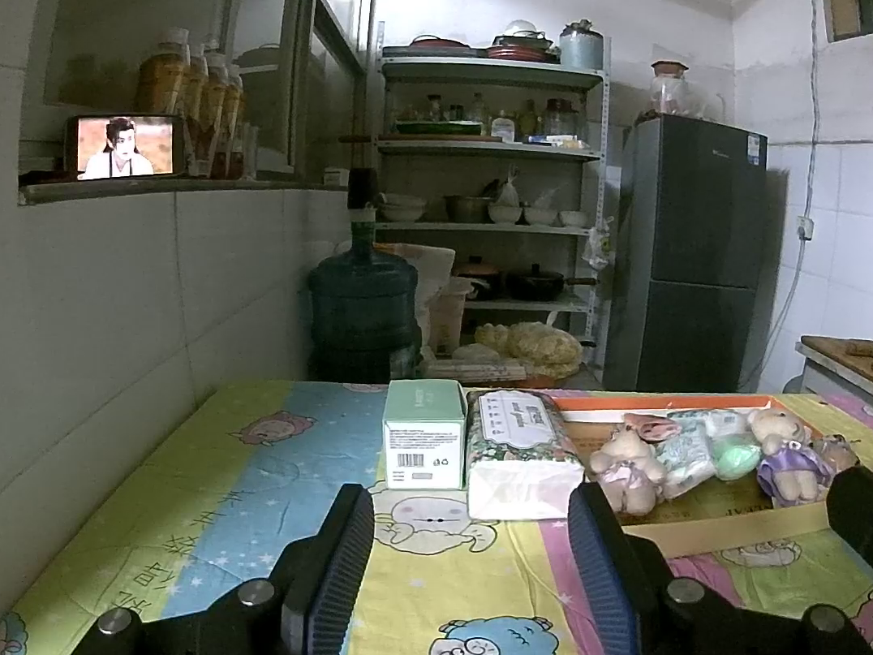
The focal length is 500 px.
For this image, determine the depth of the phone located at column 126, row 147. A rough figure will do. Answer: 0.38m.
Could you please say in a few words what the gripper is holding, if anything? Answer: Nothing; it's empty.
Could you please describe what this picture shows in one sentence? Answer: A robot's gripper fingers reach over a table with a colourful cartoon-patterned cover, holding a small box, a pack of tissues and a tray of plush toys and other items, with kitchen shelves and a dark refrigerator in the background.
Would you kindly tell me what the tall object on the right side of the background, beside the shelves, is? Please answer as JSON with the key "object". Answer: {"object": "refrigerator"}
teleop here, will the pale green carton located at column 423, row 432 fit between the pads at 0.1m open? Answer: yes
